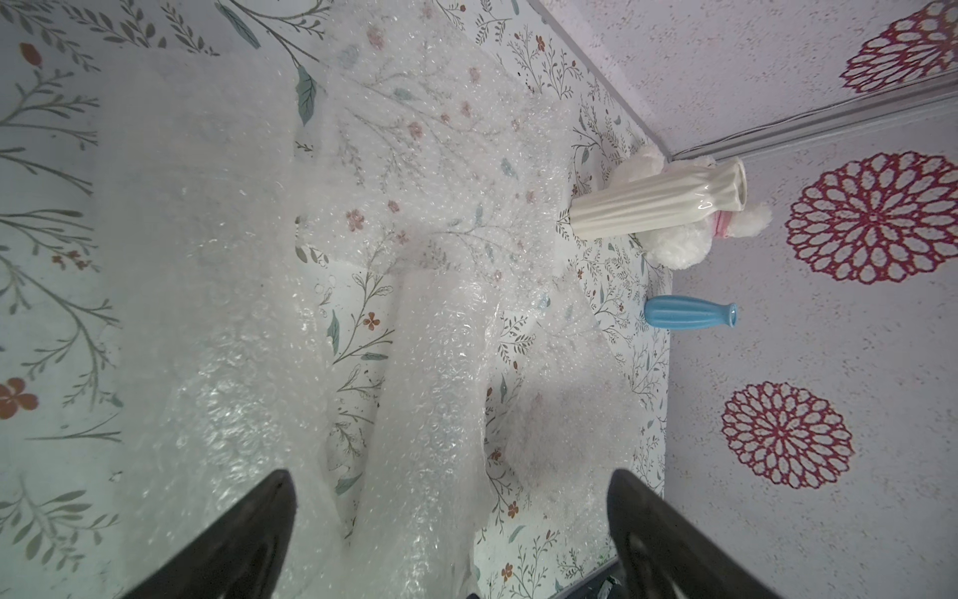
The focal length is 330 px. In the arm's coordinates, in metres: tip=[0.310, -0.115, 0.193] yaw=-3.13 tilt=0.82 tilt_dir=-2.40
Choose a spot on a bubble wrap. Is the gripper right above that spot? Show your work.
Bubble wrap: at (437, 177)
Spot straight below the gripper: (294, 381)
Gap right in the image ≈ 0.120 m
Gap up in the image ≈ 0.163 m
Image right, in the arm's axes = (cos(yaw), sin(yaw)) = (cos(-3.13), sin(-3.13)) = (-1.000, -0.012)
Image up, in the arm's axes = (-sin(yaw), cos(yaw)) = (0.012, -1.000)
Move = gap right * image right + gap up * image up = 0.120 * (-1.000, -0.012) + 0.163 * (0.012, -1.000) = (-0.118, -0.164) m
Goal = tip + move = (0.310, -0.115) + (-0.118, -0.164) = (0.192, -0.279) m
Distance to move = sqrt((-0.118)^2 + (-0.164)^2) = 0.202 m
Lined up (within 0.02 m)? 0.202 >= 0.02, so no
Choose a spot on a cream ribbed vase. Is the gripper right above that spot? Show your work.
Cream ribbed vase: at (673, 198)
Spot straight below the gripper: (294, 381)
Gap right in the image ≈ 0.361 m
Gap up in the image ≈ 0.164 m
Image right, in the arm's axes = (cos(yaw), sin(yaw)) = (cos(-3.13), sin(-3.13)) = (-1.000, -0.012)
Image up, in the arm's axes = (-sin(yaw), cos(yaw)) = (0.012, -1.000)
Move = gap right * image right + gap up * image up = 0.361 * (-1.000, -0.012) + 0.164 * (0.012, -1.000) = (-0.359, -0.168) m
Goal = tip + move = (0.310, -0.115) + (-0.359, -0.168) = (-0.049, -0.283) m
Distance to move = sqrt((-0.359)^2 + (-0.168)^2) = 0.396 m
Lined up (within 0.02 m)? 0.396 >= 0.02, so no
